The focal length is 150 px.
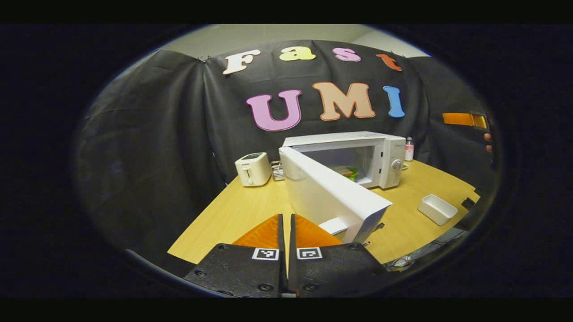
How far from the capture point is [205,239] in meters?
0.31

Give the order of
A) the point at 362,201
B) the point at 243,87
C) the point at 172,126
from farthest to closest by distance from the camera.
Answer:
the point at 243,87
the point at 172,126
the point at 362,201

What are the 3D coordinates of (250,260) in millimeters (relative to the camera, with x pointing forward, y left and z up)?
(62, 21, -62)

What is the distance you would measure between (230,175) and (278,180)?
366 mm

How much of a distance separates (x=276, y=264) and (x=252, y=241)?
0.04m

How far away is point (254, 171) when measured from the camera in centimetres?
62.8

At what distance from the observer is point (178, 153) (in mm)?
579

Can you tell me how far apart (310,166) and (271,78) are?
71.8 centimetres

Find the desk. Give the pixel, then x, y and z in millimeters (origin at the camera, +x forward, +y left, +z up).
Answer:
(233, 214), at (444, 188, -202)

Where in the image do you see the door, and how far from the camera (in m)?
(329,197), 0.153 m

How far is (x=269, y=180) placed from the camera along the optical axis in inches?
28.64

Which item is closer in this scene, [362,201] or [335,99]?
[362,201]

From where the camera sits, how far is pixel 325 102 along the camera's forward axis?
2.305 ft

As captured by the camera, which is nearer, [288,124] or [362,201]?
[362,201]

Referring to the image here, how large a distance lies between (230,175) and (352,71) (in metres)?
1.08

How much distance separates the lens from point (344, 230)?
0.12 meters

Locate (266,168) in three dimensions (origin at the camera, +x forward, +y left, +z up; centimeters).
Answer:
(72.2, 10.4, -2.5)

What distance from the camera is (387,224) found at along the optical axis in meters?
0.28

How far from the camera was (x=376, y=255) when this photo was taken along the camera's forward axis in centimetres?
19.5
